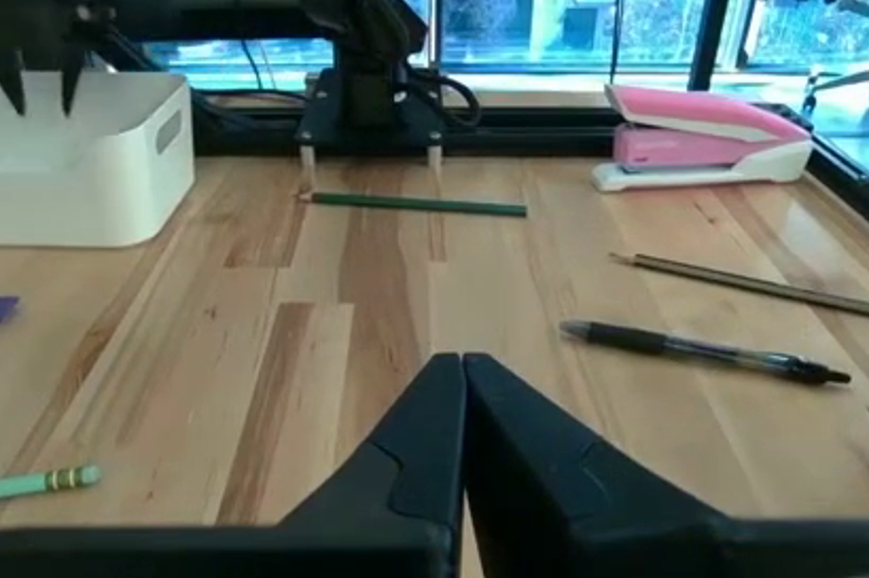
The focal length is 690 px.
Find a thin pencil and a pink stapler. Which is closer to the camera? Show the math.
Thin pencil: pixel (77, 477), depth ≈ 29.0 cm
Pink stapler: pixel (698, 138), depth ≈ 52.1 cm
Compare the depths: 29.0 < 52.1
Answer: thin pencil
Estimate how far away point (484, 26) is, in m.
3.28
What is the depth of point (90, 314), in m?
0.40
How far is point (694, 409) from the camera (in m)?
0.33
